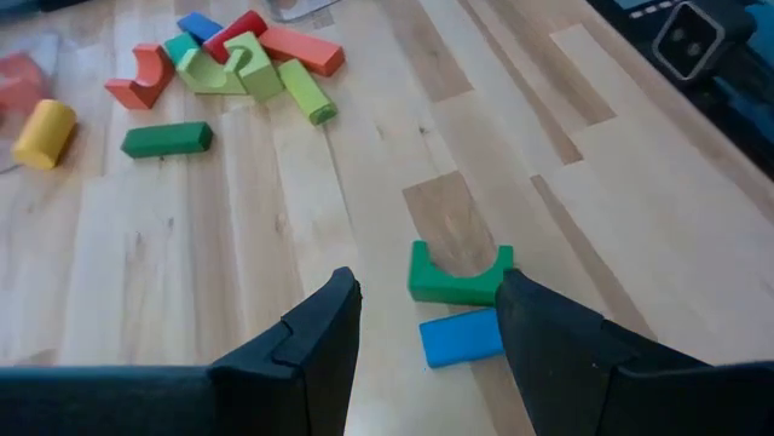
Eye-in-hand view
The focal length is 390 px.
[INFO] the yellow cylinder at x=41, y=141 left-right offset from the gripper axis (cm; positive means left): 32.4
[INFO] the yellow cylinder at x=41, y=141 ahead of fingertips along the gripper's pointing direction (cm): 25.4
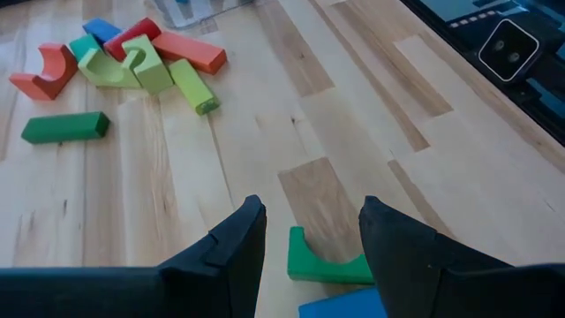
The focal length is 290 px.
[INFO] the green block at x=83, y=126 left-right offset from the gripper axis (cm; use signs: + is left): 20.5
[INFO] the green block at x=83, y=126 ahead of fingertips along the gripper's pointing direction (cm): 17.1
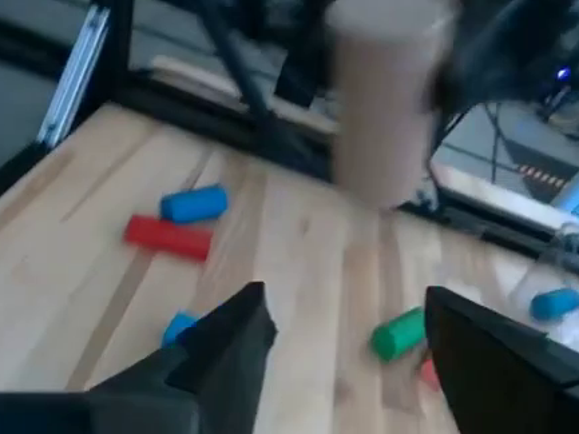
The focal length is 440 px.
[INFO] the blue cylinder at x=198, y=204 left-right offset from the gripper axis (cm; use signs: + is left): 12.1
[INFO] the blue cylinder at x=198, y=204 ahead of fingertips along the gripper's pointing direction (cm): 30.7
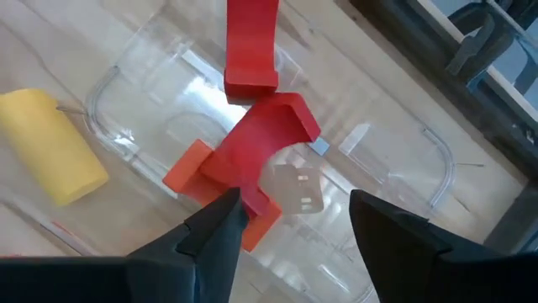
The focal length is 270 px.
[INFO] the yellow cylinder at x=45, y=139 left-right offset from the gripper axis (cm; positive means left): 13.0
[INFO] the yellow cylinder at x=45, y=139 ahead of fingertips along the gripper's pointing direction (cm): 3.9
